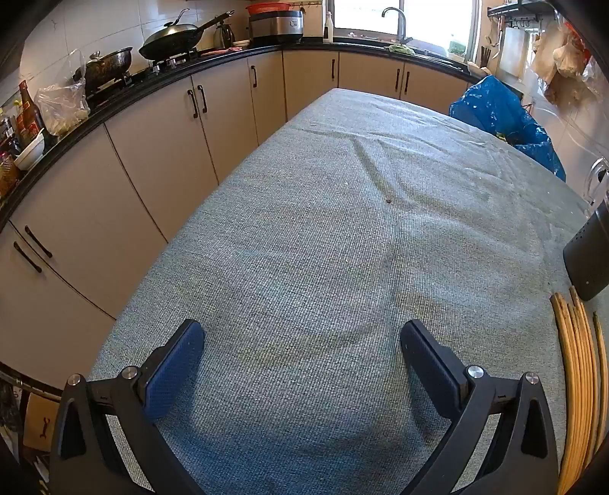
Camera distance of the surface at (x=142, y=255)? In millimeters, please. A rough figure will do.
745 mm

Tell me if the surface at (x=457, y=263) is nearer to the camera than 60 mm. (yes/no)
no

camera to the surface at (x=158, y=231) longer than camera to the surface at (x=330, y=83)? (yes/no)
no

